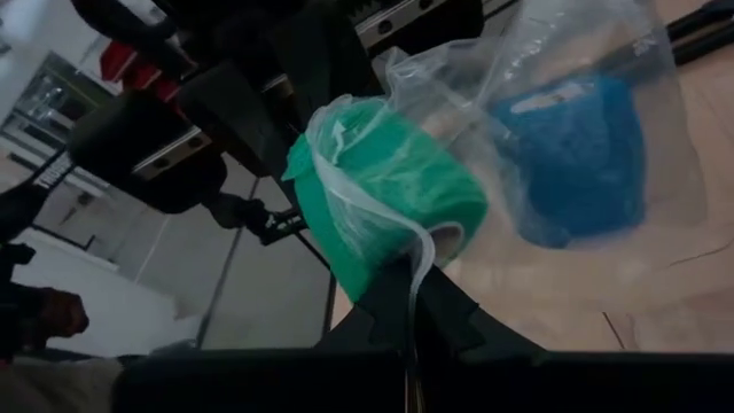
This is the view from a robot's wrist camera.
Tell me if point (x=149, y=221) is farther away than point (x=710, y=339). (Y/N)
Y
From the viewpoint of this shot, is point (x=680, y=305) under 20 cm away? (Y/N)
N
Depth of point (x=216, y=302) from the viewer?
around 256.4 cm
Let me know the depth of point (x=586, y=263).
around 45.5 cm
Distance between point (x=586, y=263) and point (x=710, y=339) please
around 13.3 cm
Estimate depth: point (x=114, y=121).
around 15.7 cm
